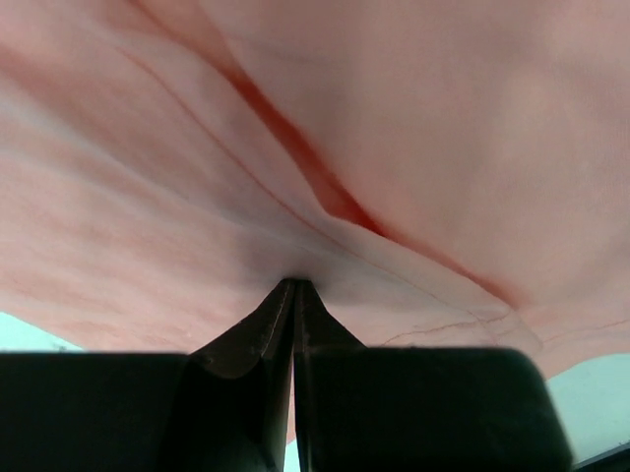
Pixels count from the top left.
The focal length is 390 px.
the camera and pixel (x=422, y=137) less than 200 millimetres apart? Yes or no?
yes

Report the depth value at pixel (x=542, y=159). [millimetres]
106 millimetres

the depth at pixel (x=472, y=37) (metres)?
0.087 metres

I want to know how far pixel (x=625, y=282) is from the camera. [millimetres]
135 millimetres

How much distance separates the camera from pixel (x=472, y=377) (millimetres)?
32 millimetres

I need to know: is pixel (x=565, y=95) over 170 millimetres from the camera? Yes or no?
no

